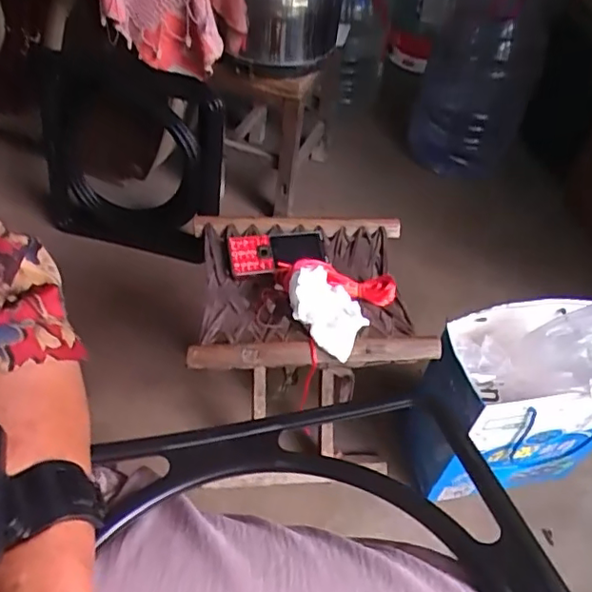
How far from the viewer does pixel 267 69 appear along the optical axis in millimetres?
1026

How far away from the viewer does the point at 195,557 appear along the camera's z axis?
32.0cm

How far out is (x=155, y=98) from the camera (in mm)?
1043

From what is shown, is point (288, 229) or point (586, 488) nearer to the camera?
point (288, 229)

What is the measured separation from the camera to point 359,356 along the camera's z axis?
64.6 centimetres

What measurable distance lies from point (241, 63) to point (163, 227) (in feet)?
1.280

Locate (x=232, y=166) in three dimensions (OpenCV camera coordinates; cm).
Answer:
(-14.6, -30.1, 133.7)

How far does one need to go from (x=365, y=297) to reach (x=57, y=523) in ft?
1.651

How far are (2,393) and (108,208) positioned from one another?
981 millimetres

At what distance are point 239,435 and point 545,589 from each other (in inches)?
8.04

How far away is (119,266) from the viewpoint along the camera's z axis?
47.51 inches

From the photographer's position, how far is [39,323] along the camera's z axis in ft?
1.152

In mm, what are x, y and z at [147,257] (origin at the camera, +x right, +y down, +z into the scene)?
(-309, -80, 1198)

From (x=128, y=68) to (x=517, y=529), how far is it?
95.7cm

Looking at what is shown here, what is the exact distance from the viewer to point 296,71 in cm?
105.4

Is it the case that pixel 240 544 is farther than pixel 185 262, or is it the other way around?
pixel 185 262

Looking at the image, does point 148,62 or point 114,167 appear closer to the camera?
point 148,62

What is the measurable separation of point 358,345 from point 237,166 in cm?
78.3

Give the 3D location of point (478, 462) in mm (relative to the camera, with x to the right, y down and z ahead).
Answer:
(119, 108, 376)

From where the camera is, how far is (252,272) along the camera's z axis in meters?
0.724

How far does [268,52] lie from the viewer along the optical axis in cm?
108.2

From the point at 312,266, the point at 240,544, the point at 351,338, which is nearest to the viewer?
the point at 240,544

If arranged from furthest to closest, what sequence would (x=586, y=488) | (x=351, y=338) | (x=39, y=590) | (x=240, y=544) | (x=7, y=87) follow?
(x=7, y=87), (x=586, y=488), (x=351, y=338), (x=240, y=544), (x=39, y=590)
